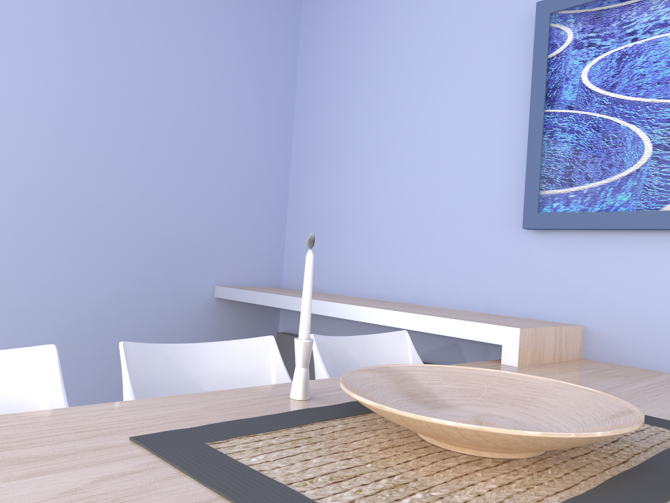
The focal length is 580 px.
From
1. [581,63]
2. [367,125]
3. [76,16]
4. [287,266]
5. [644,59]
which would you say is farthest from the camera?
[287,266]

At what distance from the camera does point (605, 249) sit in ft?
6.93

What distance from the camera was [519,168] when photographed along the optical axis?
239cm

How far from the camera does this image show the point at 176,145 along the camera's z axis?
118 inches

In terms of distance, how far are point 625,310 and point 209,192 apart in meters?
2.09

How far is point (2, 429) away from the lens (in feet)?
2.86

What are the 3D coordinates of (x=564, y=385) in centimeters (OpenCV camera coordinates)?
(45, 26, 113)

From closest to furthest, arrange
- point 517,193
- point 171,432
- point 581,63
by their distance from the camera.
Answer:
point 171,432 → point 581,63 → point 517,193

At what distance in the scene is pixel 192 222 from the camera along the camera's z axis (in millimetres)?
3067

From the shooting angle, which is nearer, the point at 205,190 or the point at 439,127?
the point at 439,127

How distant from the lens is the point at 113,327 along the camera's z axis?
2.80 meters

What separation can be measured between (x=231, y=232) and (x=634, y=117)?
6.76 feet

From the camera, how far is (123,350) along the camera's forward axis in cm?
131

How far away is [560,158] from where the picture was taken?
2189mm

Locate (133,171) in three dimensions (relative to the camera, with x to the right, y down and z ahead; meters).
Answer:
(-0.99, -0.39, 2.84)

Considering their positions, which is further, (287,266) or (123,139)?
(287,266)

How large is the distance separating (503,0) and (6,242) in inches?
93.1

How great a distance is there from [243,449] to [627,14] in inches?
79.1

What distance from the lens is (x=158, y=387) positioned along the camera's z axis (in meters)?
1.41

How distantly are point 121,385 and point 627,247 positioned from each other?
232 cm

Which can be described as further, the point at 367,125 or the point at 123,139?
the point at 367,125

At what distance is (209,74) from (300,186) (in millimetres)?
800

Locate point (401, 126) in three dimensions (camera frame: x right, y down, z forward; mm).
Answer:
(329, -621, 2876)
